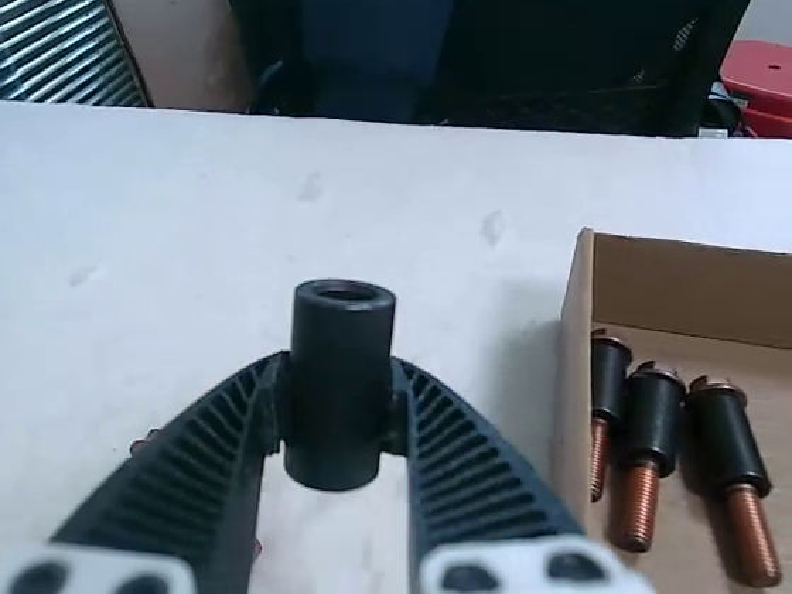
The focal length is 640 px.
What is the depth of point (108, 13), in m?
1.171
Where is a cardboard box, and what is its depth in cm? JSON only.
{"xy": [679, 283], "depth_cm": 26.0}
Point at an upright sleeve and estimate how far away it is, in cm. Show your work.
Position in the image: (342, 321)
Edge pixels: (292, 382), (389, 388)
Apparent size = √((389 − 292)² + (388 − 382)²) = 97 px
True size ≈ 1.9 cm
Depth = focal length × true size / apparent size = 640 × 1.9 / 97 = 12.5 cm
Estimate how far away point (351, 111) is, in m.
0.489
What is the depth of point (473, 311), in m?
0.294
